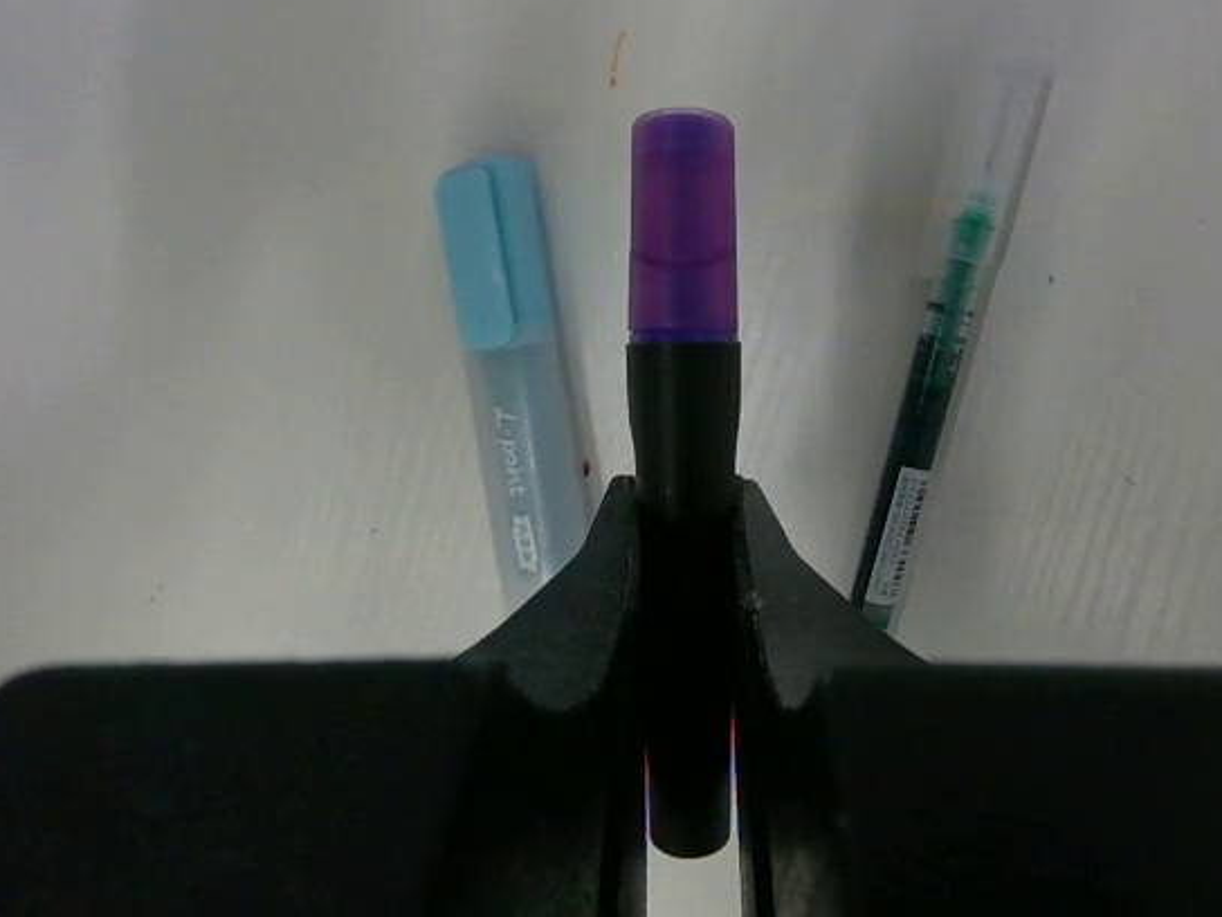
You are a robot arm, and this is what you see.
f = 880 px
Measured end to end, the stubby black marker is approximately 10.3 cm.
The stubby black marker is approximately 1.4 cm in width.
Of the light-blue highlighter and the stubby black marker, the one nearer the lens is the stubby black marker.
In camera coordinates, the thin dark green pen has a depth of 18.0 cm.
